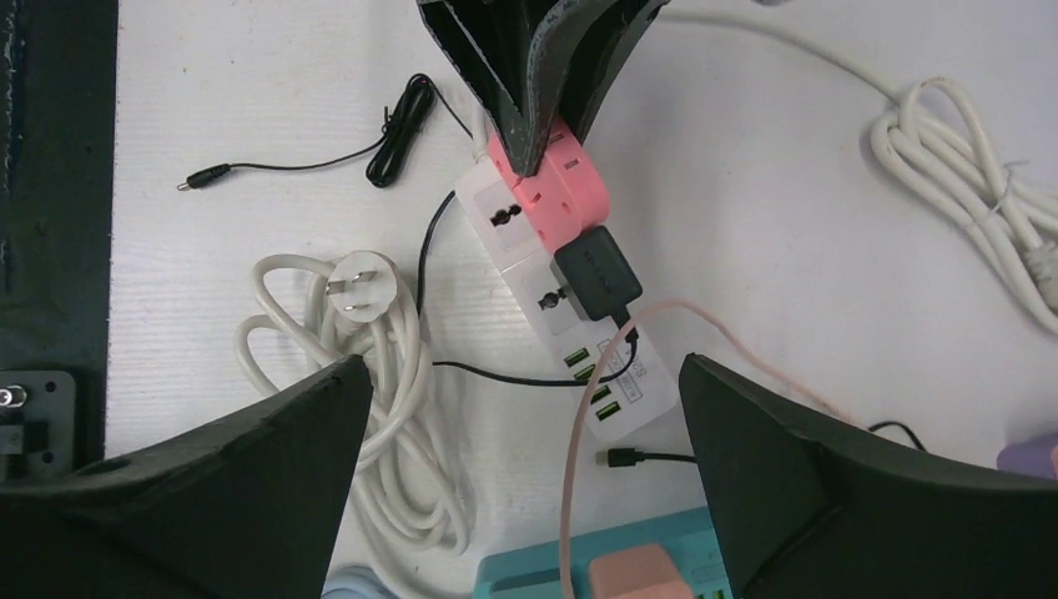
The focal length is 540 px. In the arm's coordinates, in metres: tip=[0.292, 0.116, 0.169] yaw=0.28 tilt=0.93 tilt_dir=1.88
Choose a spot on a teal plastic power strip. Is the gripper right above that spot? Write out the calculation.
Teal plastic power strip: at (515, 573)
Where the gripper would land: (537, 349)
Offset right in the image ~ -0.010 m
Offset up in the image ~ -0.112 m
Image right, in the arm's axes = (cos(yaw), sin(yaw)) = (cos(0.28), sin(0.28)) = (0.961, 0.276)
Image up, in the arm's axes = (-sin(yaw), cos(yaw)) = (-0.276, 0.961)
Move = offset right * image right + offset up * image up = -0.010 * (0.961, 0.276) + (-0.112) * (-0.276, 0.961) = (0.021, -0.110) m
New position = tip + move = (0.292, 0.116) + (0.021, -0.110) = (0.313, 0.006) m
Distance to move = sqrt(0.021**2 + (-0.110)**2) = 0.112 m
Lined up (within 0.02 m)? 0.112 >= 0.02, so no
